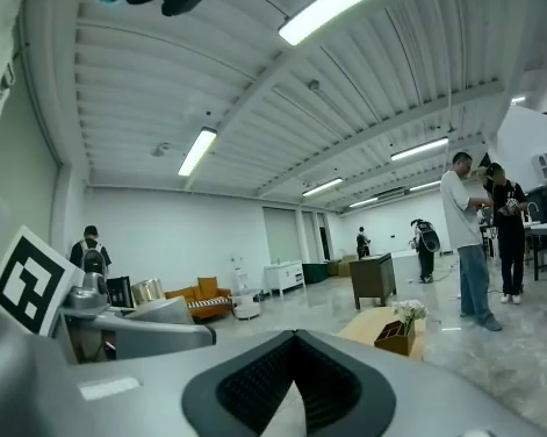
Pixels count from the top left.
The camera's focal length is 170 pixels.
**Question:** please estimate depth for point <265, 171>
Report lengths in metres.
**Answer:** Approximately 3.729m.

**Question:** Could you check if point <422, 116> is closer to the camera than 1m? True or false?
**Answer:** False.

